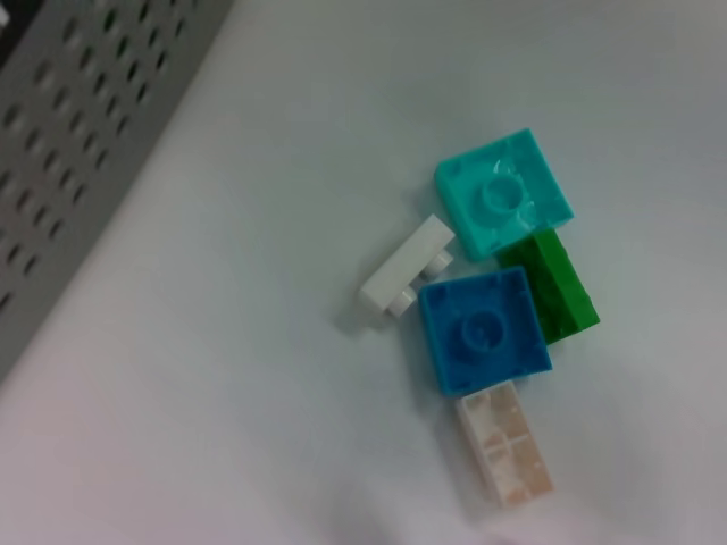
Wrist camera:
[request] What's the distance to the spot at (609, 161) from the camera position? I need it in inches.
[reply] 8.9 in
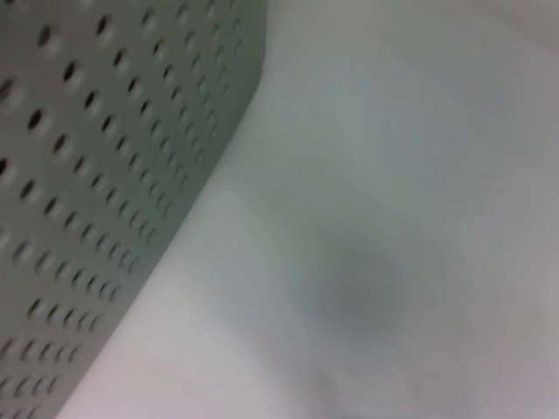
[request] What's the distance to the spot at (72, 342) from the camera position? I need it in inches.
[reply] 6.0 in
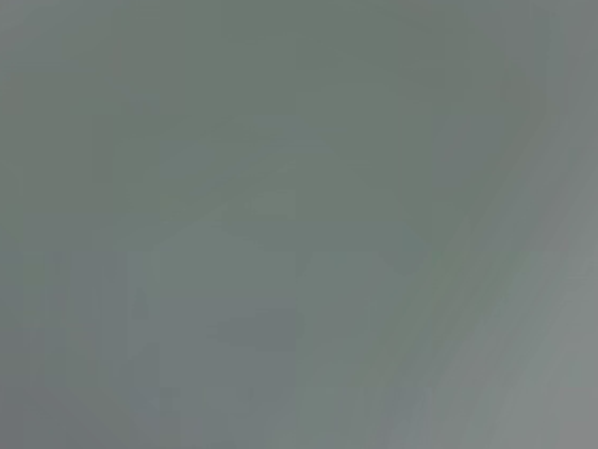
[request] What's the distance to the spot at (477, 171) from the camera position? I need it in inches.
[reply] 7.1 in
